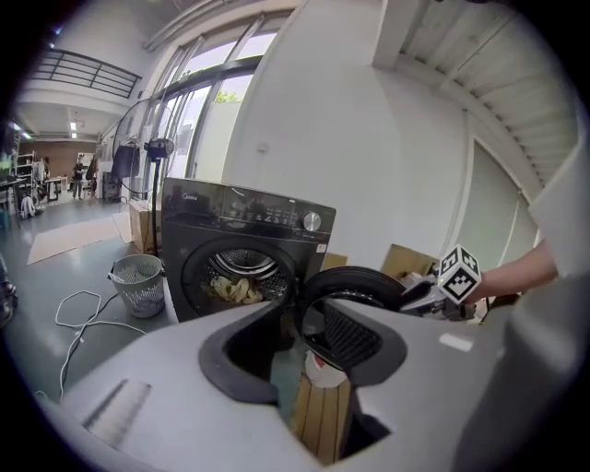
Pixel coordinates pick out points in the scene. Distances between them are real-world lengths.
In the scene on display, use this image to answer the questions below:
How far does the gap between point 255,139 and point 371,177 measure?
1062 mm

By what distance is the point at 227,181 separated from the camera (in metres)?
1.213

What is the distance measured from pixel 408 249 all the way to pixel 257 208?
1.328 metres

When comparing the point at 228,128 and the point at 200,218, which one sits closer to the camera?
the point at 200,218

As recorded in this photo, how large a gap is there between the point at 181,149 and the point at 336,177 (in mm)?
2361

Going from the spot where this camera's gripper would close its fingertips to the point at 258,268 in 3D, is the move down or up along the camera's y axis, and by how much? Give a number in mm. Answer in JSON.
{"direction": "down", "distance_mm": 186}

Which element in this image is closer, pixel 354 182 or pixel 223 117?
pixel 354 182

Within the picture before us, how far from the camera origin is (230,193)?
361 millimetres

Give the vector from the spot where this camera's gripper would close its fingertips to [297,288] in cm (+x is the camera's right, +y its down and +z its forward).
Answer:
(-0.5, 16.4, 43.2)

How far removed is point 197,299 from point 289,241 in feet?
1.439

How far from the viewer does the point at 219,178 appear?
155.9 cm

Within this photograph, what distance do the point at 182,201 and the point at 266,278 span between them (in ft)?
2.410

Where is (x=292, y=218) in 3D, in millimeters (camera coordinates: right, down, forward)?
(-12, -50, 438)

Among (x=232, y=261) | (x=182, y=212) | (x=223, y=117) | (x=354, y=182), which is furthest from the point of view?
(x=223, y=117)

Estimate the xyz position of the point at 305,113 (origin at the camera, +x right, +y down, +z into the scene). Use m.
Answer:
(0.078, -1.040, 0.969)

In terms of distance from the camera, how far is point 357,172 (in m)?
1.019

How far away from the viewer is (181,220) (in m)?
0.342

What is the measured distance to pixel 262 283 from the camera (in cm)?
89.2

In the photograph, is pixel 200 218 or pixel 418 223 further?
pixel 418 223

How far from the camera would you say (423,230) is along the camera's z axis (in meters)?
1.004

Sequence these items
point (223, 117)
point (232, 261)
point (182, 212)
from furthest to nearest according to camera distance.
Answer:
point (223, 117), point (232, 261), point (182, 212)

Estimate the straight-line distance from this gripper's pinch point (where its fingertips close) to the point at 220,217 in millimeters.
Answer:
361

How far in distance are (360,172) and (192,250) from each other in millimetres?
1198

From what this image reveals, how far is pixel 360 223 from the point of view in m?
1.104

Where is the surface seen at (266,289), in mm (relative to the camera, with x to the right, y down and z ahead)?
(-185, 345, 821)

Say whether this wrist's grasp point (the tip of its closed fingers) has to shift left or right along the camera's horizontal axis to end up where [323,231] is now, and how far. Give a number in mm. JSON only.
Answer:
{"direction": "right", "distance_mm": 88}

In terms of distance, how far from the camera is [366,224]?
1.097 meters
